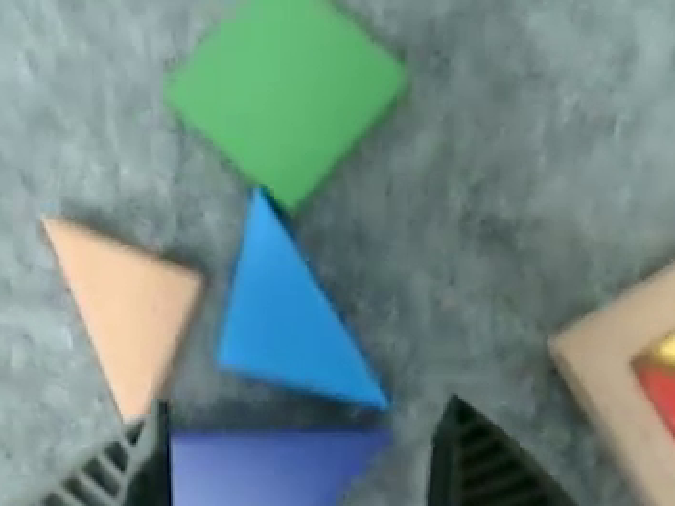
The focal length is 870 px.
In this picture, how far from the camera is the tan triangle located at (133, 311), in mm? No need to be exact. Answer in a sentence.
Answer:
It's roughly 148 mm from the lens.
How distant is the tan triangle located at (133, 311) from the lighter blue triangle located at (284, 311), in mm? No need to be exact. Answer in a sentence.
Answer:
My estimate is 26 mm.
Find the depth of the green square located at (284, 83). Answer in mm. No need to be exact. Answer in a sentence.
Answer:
I'd estimate 152 mm.
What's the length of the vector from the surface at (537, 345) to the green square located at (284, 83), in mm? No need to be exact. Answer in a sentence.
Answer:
I'd say 64 mm.
